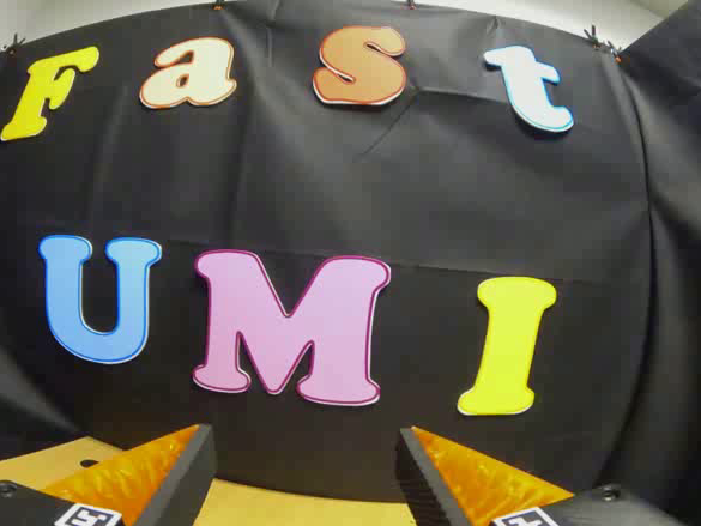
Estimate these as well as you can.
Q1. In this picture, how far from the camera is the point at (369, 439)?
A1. Roughly 66.0 centimetres from the viewpoint.

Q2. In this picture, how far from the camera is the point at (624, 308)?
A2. Roughly 66.2 centimetres from the viewpoint.

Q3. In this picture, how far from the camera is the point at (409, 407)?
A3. Roughly 65.6 centimetres from the viewpoint.

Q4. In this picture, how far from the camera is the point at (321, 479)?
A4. Roughly 68.0 centimetres from the viewpoint.

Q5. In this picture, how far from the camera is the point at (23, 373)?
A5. Roughly 65.8 centimetres from the viewpoint.

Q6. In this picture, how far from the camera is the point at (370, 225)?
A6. Roughly 68.3 centimetres from the viewpoint.

